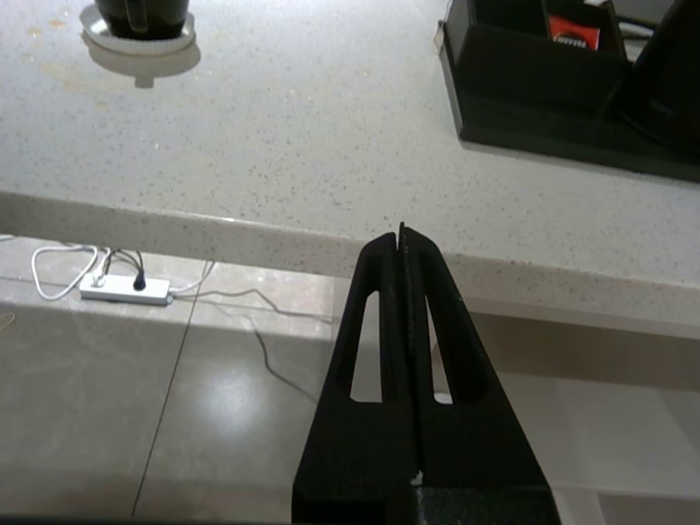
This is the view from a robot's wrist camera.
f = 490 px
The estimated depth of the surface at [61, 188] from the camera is 31 centimetres.
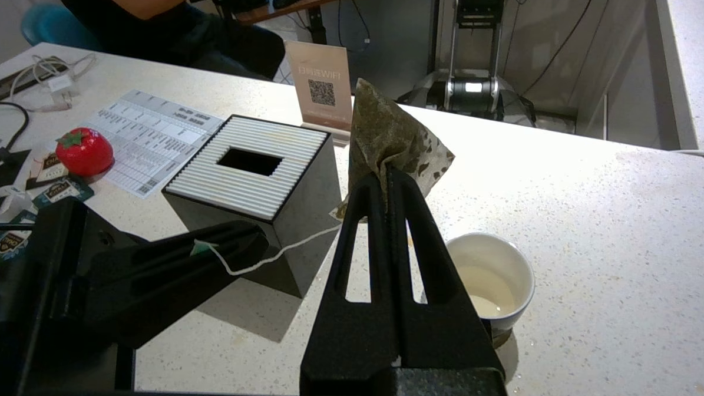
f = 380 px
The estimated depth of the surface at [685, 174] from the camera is 51 centimetres.
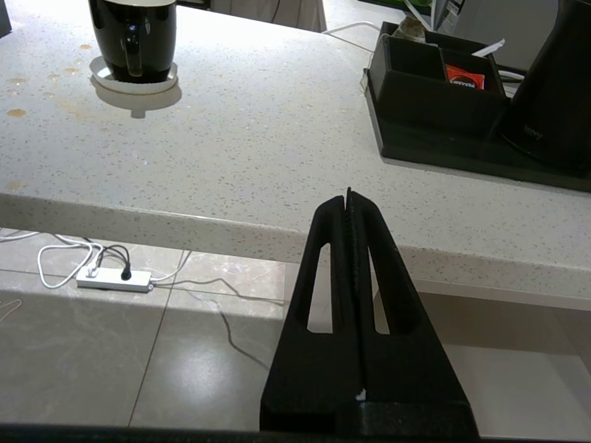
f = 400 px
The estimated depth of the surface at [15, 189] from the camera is 32 centimetres.
